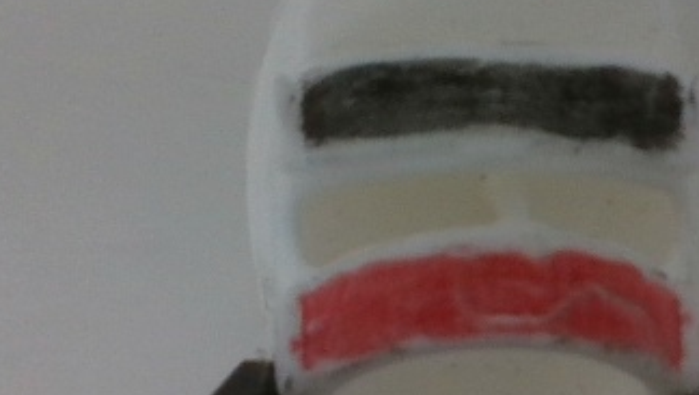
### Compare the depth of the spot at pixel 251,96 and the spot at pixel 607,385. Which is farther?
The spot at pixel 251,96

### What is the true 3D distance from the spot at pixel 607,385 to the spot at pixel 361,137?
~3.3 centimeters

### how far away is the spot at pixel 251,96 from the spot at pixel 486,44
~8.0 centimeters

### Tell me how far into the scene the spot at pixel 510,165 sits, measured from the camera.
~9.3 centimeters

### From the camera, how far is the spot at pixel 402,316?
~8.9 centimeters

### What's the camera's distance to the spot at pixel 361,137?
~9.5 centimeters

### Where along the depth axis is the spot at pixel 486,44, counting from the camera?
~9.3 centimeters

